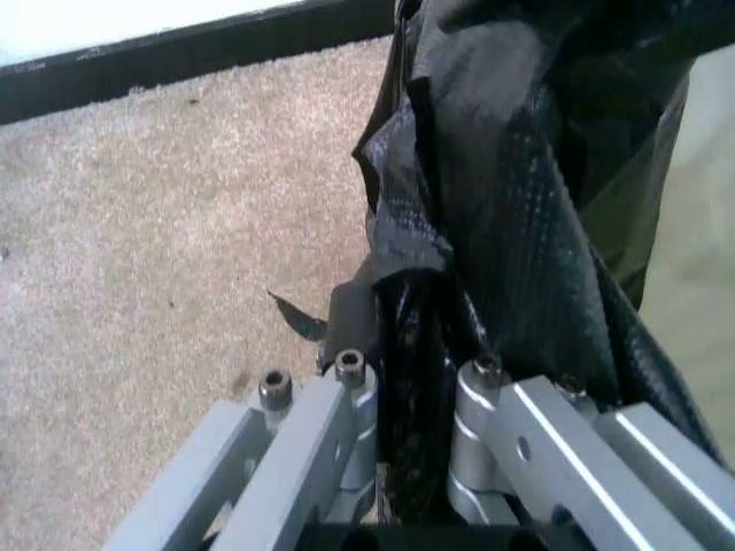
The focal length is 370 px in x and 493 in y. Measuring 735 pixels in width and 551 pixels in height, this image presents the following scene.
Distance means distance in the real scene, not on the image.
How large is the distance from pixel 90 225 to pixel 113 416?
17.2 cm

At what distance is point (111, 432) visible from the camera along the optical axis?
345mm

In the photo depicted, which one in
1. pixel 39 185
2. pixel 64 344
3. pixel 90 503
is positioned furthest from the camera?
pixel 39 185

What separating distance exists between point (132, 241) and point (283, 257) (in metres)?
0.170

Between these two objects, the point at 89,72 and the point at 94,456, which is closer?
the point at 94,456

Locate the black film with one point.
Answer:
(504,207)

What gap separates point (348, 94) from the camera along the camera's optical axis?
0.471 meters

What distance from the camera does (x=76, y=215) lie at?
1.380ft

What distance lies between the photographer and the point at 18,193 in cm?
43.0

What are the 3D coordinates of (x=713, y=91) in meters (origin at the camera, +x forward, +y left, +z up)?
(0.459, -0.432, 0.170)

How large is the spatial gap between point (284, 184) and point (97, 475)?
279 millimetres

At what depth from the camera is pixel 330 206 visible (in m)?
0.422

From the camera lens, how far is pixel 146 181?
43.3 cm

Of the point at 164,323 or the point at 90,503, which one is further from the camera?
the point at 164,323

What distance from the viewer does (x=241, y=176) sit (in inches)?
17.11

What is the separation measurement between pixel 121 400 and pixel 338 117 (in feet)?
1.075

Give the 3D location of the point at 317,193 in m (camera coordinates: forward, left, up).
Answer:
(0.427, 0.054, 0.070)

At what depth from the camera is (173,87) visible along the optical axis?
0.475 metres
